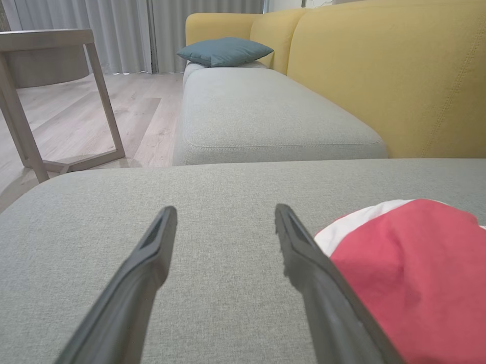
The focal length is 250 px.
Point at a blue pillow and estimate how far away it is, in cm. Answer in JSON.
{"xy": [225, 52], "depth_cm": 153.1}
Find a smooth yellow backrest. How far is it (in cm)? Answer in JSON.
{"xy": [432, 63], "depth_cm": 55.8}
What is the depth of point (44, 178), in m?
0.860
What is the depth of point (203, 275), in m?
0.237
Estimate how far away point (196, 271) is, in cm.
24.1
